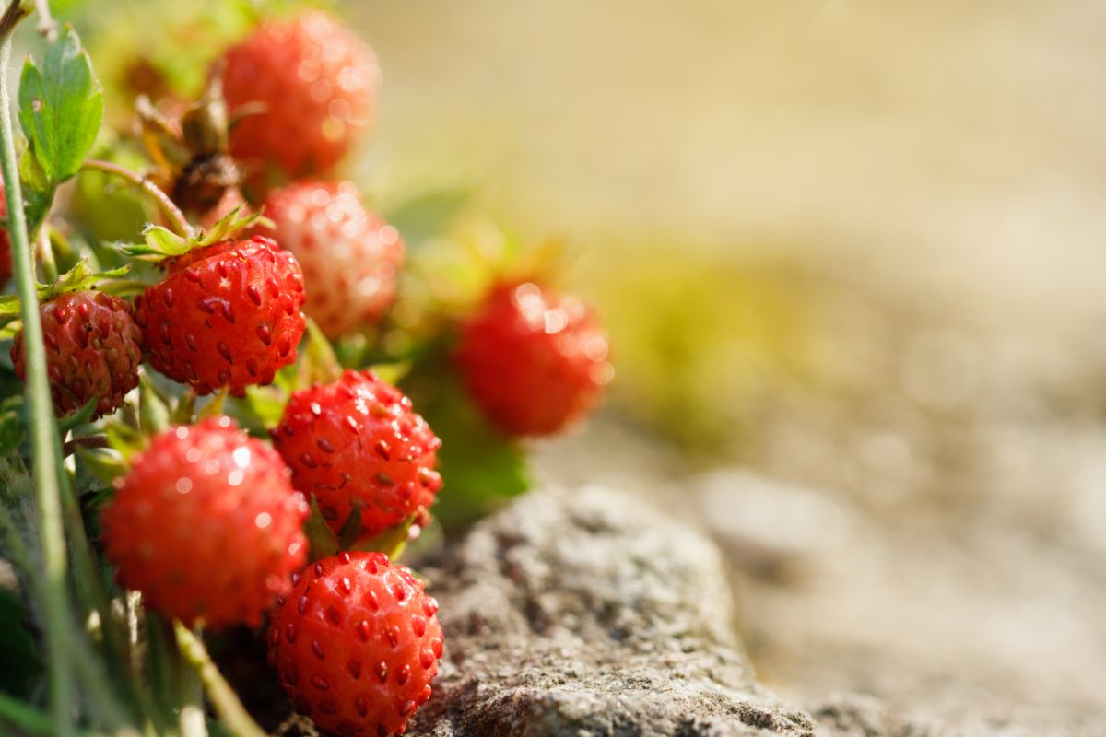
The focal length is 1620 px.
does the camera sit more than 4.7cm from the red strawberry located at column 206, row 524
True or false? true
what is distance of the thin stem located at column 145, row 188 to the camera 12.3cm
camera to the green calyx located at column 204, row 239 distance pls 12.1cm
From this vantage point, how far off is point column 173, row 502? 10.3cm
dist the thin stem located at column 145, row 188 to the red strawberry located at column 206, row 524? 3.2cm
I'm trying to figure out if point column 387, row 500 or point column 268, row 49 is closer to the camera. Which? point column 387, row 500
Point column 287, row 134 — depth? 15.8cm
